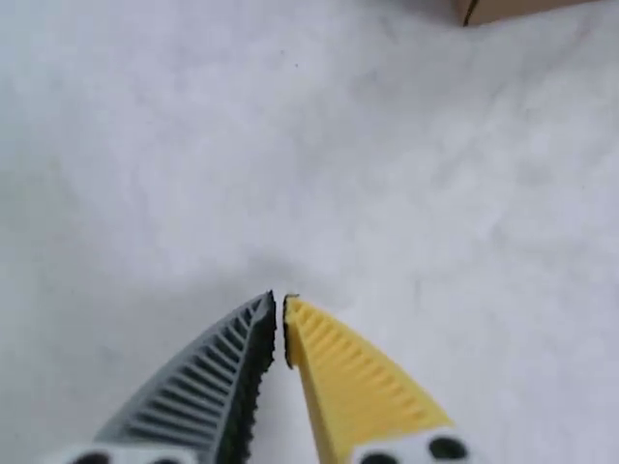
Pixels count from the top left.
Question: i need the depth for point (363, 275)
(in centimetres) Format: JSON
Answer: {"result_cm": 13.9}

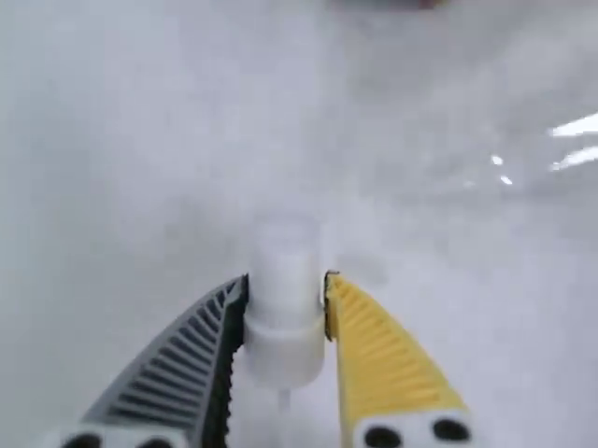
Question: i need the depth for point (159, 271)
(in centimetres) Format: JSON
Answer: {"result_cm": 19.2}

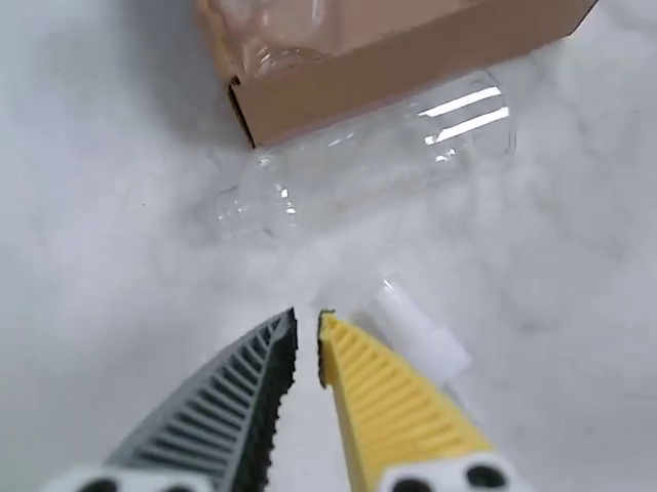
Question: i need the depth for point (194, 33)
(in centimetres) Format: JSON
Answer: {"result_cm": 21.4}

